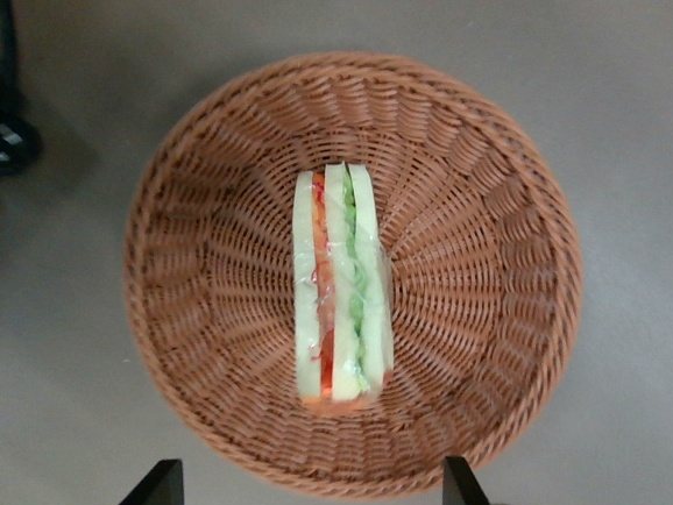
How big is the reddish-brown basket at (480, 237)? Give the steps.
Real size ≈ 28.5 cm
Edge pixels: (126, 275), (580, 275)
Apparent size = 580 − 126 = 454 px
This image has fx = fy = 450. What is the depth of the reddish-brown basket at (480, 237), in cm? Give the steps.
Distance = focal length × real size ÷ apparent size = 450 × 28.5 ÷ 454 = 28.2 cm
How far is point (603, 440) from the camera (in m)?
0.353
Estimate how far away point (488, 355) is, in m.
0.324
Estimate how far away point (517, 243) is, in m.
0.299
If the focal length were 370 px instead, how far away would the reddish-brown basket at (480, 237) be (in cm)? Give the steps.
Distance = focal length × real size ÷ apparent size = 370 × 28.5 ÷ 454 = 23.2 cm
